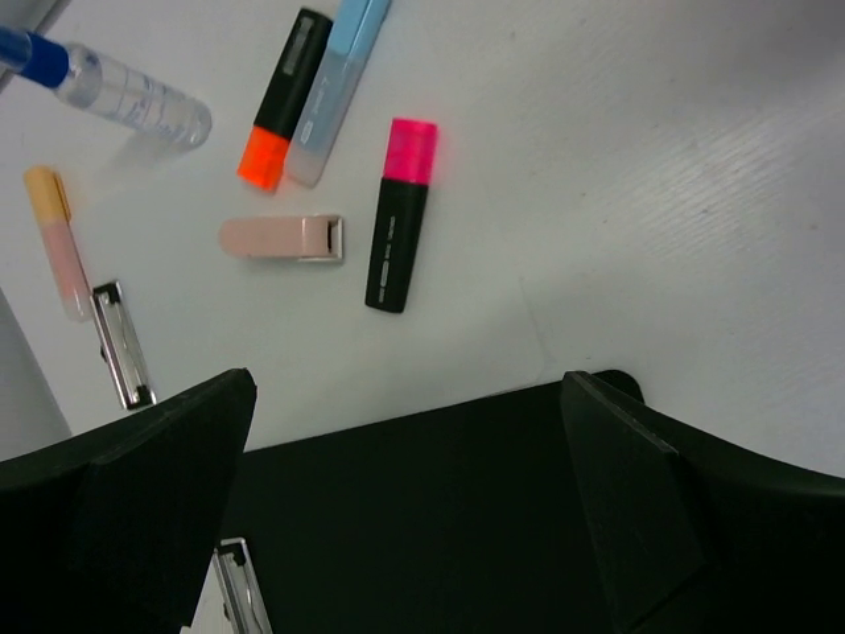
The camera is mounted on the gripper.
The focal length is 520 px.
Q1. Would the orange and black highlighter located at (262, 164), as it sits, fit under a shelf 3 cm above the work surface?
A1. Yes.

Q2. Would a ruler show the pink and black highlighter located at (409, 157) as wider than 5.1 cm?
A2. No.

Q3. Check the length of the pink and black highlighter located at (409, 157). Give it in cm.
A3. 10.3 cm.

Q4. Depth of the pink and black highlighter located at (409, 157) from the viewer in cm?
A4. 27.3 cm.

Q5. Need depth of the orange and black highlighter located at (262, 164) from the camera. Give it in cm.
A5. 30.5 cm.

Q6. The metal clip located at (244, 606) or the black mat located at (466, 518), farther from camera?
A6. The metal clip.

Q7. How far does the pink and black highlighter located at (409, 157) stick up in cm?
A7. 1.6 cm.

